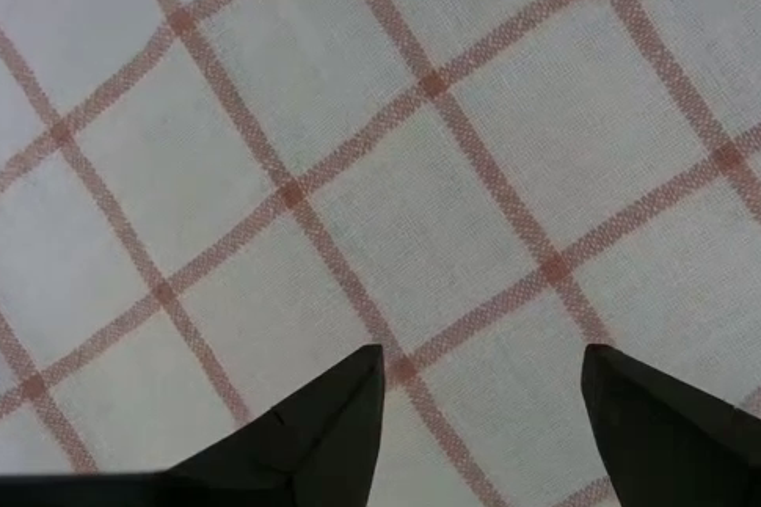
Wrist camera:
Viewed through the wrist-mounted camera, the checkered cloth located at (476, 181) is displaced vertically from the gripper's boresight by 31 mm up.
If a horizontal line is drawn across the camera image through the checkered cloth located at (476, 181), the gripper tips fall below it.
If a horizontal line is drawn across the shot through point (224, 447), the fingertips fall above it.
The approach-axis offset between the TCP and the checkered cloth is 56 mm.
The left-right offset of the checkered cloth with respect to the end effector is 2 mm left.
